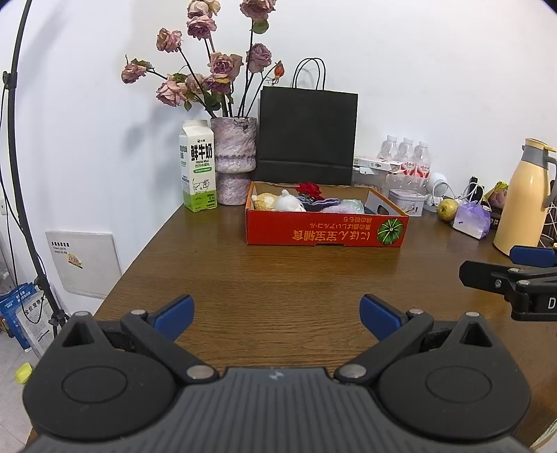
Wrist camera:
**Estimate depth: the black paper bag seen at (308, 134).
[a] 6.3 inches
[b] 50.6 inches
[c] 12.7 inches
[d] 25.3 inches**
[d]

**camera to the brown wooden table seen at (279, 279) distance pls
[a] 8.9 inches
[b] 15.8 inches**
[b]

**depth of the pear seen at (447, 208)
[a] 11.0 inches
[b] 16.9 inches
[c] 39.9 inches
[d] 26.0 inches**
[d]

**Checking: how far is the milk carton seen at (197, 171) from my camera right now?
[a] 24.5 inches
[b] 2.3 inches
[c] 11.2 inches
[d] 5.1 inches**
[a]

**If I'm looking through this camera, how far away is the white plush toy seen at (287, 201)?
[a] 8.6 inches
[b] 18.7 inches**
[b]

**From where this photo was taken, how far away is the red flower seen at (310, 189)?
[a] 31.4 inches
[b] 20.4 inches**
[b]

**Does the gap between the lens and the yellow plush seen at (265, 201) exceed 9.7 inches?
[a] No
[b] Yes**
[b]

